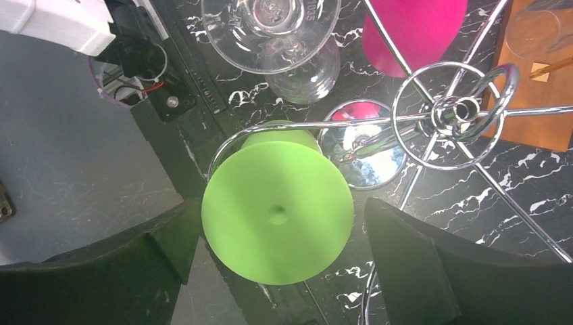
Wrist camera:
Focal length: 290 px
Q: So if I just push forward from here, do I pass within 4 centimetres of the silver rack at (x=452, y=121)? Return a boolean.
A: false
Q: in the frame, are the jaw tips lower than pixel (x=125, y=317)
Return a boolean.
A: false
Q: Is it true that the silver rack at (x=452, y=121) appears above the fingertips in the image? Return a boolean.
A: true
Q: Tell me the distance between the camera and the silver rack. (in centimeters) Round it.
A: 14 centimetres
